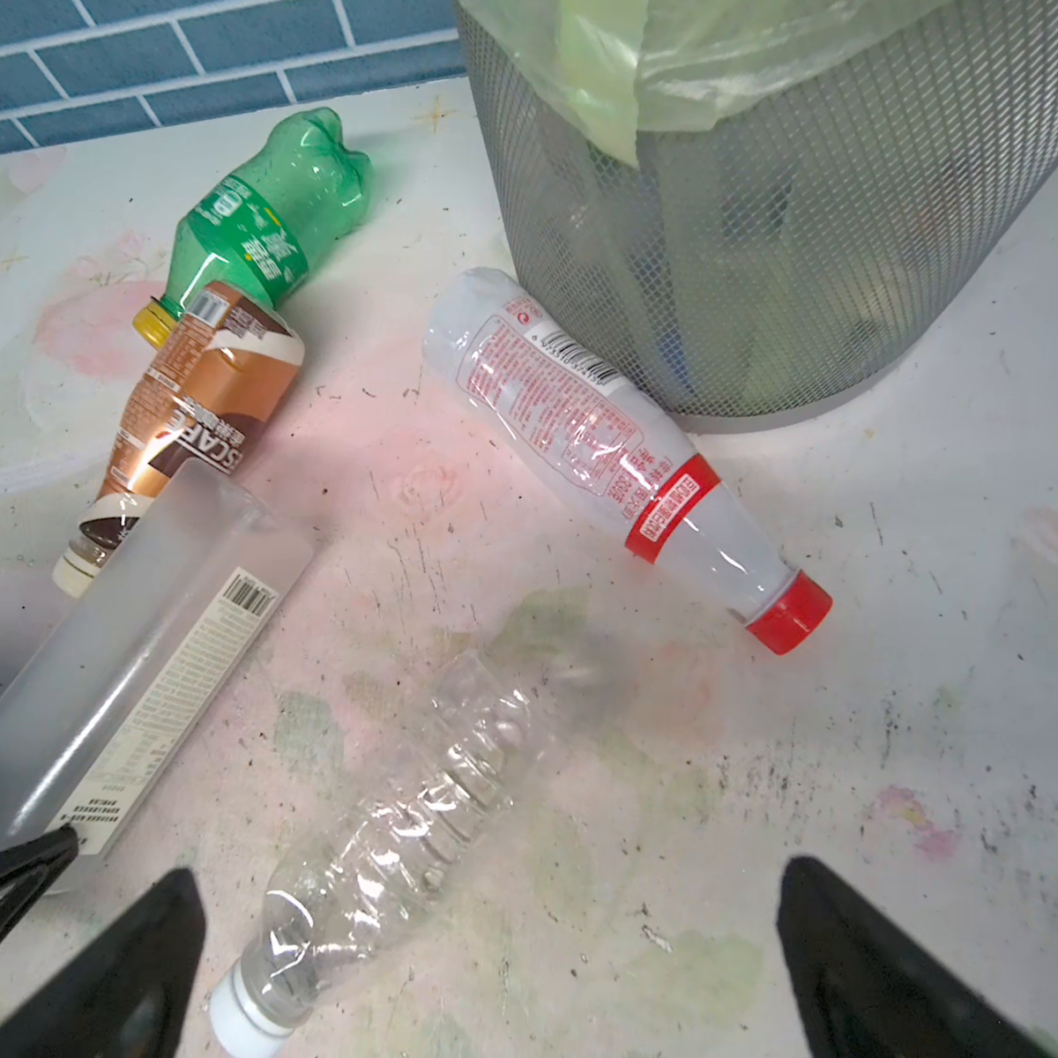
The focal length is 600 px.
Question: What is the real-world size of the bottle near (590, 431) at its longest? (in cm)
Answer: 20 cm

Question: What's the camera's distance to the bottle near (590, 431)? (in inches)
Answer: 10 in

